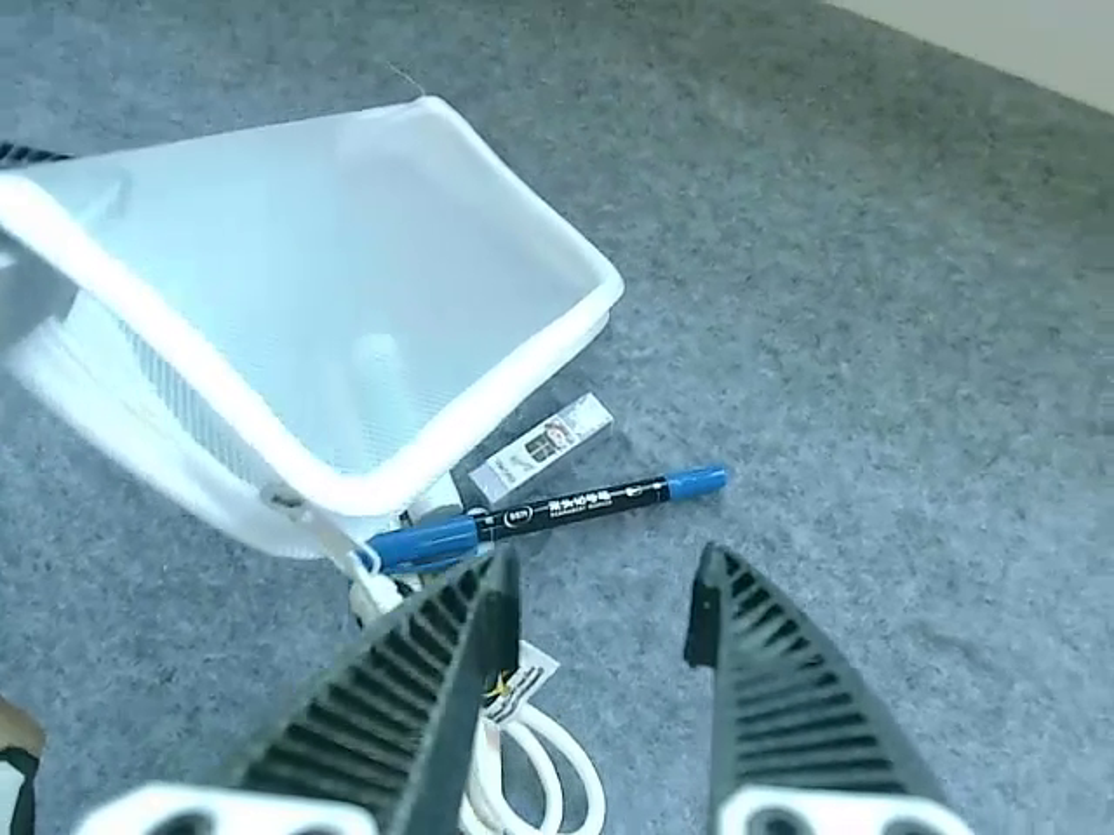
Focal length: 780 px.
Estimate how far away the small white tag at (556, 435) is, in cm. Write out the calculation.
Physical size ≈ 6.3 cm
Endpoints: (473, 495), (602, 403)
Size in the image = √((602 - 473)² + (495 - 403)²) = 158 px
Distance from the camera = focal length × physical size / size in the image = 780 × 6.3 / 158 = 31.1 cm
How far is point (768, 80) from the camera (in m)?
0.423
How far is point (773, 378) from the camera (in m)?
0.340
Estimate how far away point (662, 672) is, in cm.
28.2
